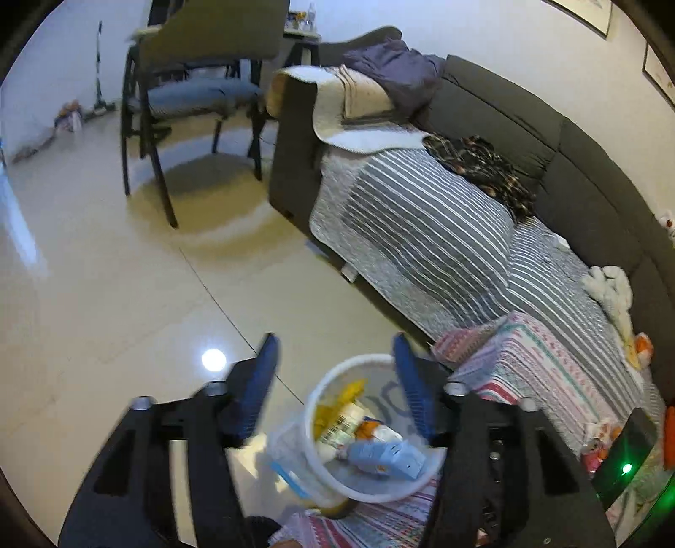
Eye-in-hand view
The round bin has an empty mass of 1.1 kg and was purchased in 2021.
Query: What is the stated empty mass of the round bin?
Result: 1.1 kg
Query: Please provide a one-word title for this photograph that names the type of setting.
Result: Indoors
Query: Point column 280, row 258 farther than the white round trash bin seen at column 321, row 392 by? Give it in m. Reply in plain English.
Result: Point column 280, row 258 sits 0.524 m further back.
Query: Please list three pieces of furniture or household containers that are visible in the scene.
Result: Sofa, chair, round bin
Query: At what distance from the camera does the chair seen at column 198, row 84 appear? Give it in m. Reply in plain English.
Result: Approximately 0.628 m.
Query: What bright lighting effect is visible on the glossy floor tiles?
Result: A reflected light spot
